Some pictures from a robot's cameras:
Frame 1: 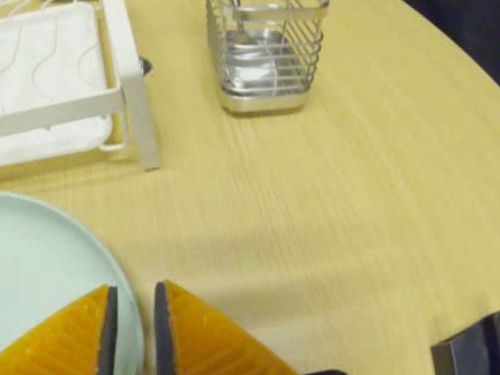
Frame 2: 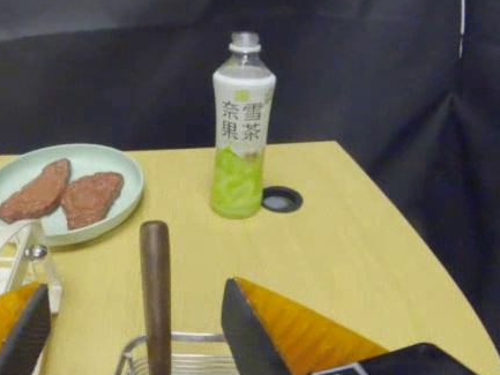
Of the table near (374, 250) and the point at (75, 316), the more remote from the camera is the table near (374, 250).
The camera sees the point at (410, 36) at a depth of 64.4 cm.
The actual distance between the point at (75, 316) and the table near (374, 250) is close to 30.5 cm.
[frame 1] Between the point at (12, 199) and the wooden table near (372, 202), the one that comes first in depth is the point at (12, 199).
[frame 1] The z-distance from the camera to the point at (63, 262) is 18.8 cm.
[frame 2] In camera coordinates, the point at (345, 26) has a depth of 60.5 cm.
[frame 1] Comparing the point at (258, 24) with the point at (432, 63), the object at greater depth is the point at (432, 63).
